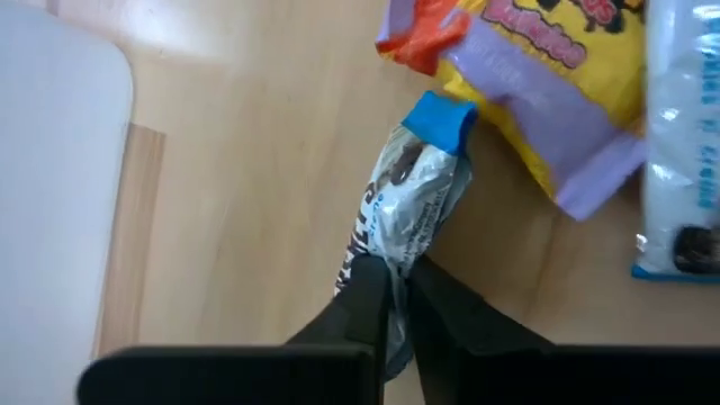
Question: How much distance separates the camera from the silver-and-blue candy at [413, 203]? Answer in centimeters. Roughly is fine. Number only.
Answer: 9

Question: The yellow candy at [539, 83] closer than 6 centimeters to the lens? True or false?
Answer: False.

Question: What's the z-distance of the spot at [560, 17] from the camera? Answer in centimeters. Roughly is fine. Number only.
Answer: 8

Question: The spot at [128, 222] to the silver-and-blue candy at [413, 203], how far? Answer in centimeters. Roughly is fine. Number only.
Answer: 13

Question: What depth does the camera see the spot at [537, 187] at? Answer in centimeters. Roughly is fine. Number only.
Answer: 10

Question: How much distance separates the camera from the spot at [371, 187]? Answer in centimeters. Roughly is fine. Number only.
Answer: 10

